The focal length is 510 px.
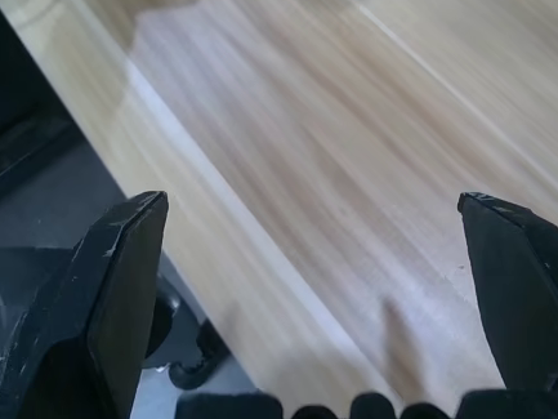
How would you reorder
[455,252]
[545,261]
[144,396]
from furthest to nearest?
[144,396], [455,252], [545,261]

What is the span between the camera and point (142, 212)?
111 mm

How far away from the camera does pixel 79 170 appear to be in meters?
1.003

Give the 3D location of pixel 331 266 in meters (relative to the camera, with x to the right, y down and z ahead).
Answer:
(0.028, 0.030, 0.275)

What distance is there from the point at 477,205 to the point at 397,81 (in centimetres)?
20.2

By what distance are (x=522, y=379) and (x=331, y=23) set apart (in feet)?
0.886

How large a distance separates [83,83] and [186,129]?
0.274ft

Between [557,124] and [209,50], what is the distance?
21.2 cm

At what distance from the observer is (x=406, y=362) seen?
256 mm

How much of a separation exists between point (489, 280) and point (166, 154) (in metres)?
0.232

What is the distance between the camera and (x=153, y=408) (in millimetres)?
849

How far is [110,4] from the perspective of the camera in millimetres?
350

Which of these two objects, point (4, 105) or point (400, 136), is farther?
point (4, 105)

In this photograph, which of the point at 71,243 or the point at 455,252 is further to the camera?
the point at 71,243

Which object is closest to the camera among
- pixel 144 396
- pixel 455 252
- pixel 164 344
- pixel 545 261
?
pixel 545 261

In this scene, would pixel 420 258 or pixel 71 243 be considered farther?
pixel 71 243

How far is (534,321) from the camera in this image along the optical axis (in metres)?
0.092

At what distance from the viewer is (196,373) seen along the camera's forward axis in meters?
0.829

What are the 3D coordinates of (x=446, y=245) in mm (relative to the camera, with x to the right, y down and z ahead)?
(88, 18, 269)

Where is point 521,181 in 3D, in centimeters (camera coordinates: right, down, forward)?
(12.9, -1.5, 27.3)

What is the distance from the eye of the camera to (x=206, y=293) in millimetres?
279

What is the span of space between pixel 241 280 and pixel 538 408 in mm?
224

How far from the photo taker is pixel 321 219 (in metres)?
0.283
